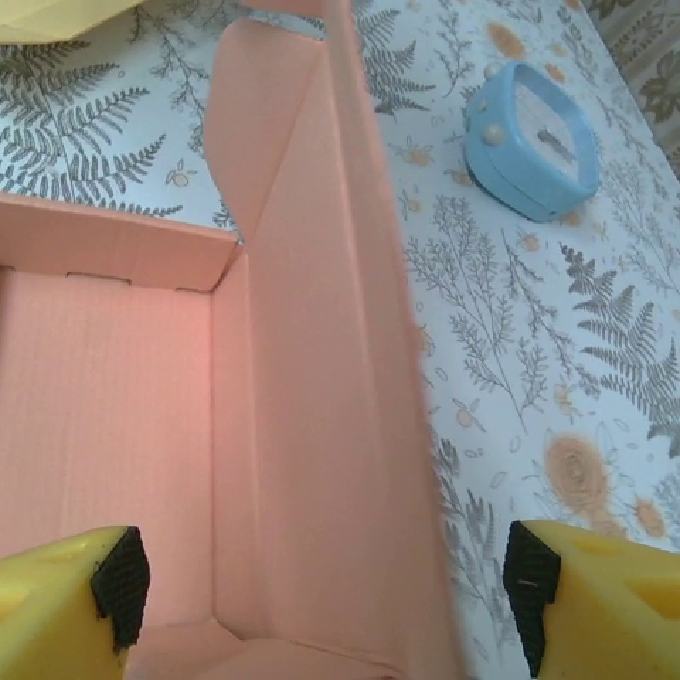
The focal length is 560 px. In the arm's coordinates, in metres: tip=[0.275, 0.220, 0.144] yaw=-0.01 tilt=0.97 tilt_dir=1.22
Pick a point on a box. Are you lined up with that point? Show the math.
Box: pixel (211, 393)
Going straight down, the gripper lands at: (169, 582)
Error right in the picture ≈ 0.010 m
Error up in the picture ≈ 0.075 m
Picture right, in the arm's axes = (cos(yaw), sin(yaw)) = (cos(-0.01), sin(-0.01)) = (1.000, -0.010)
Picture up, in the arm's axes = (-sin(yaw), cos(yaw)) = (0.010, 1.000)
Move = error right · picture right + error up · picture up = 0.010 · (1.000, -0.010) + 0.075 · (0.010, 1.000) = (0.011, 0.075) m
Goal = tip + move = (0.275, 0.220) + (0.011, 0.075) = (0.286, 0.295) m
Distance to move = √(0.011² + 0.075²) = 0.076 m
Lined up (within 0.02 m)? 0.076 ≥ 0.02, so no
